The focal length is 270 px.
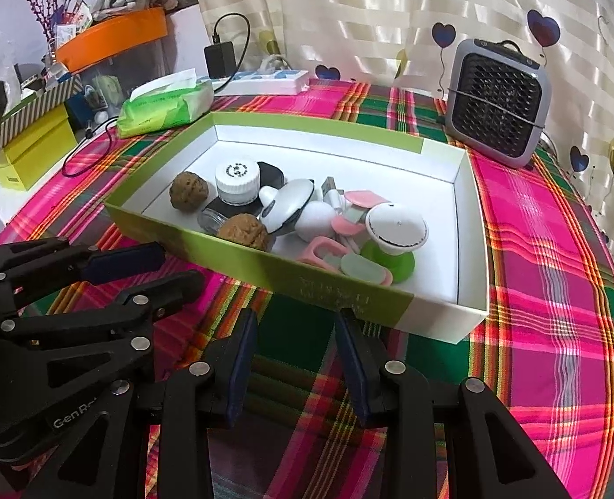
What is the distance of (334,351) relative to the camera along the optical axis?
0.125 metres

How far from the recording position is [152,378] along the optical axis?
78 millimetres

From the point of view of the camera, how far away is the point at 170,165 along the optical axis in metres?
0.209

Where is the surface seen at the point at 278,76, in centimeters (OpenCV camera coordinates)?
(-4.0, -26.6, 35.7)

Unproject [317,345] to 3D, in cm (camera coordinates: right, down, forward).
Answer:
(0.6, 4.7, 12.7)

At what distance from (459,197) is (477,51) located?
0.174 meters

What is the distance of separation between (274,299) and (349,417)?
7.3 cm

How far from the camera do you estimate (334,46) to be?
1.204 ft

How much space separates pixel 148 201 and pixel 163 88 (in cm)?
21.9

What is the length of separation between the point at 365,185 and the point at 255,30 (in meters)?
0.405

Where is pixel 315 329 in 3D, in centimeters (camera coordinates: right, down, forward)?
(0.5, 4.0, 13.2)

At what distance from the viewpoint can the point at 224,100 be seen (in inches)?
14.75

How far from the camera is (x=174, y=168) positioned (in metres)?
0.215

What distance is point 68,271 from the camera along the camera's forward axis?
104mm

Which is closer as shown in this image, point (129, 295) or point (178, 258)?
point (129, 295)

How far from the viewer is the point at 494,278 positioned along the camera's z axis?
5.81 inches

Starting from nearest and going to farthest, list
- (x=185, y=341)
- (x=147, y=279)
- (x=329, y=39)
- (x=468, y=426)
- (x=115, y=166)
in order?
(x=468, y=426) → (x=185, y=341) → (x=147, y=279) → (x=115, y=166) → (x=329, y=39)

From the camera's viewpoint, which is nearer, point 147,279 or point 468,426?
point 468,426

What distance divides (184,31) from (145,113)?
316 millimetres

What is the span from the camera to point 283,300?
0.143 meters

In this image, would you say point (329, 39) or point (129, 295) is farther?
point (329, 39)

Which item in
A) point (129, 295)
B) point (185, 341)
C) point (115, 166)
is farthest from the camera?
point (115, 166)

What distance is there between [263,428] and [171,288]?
79mm
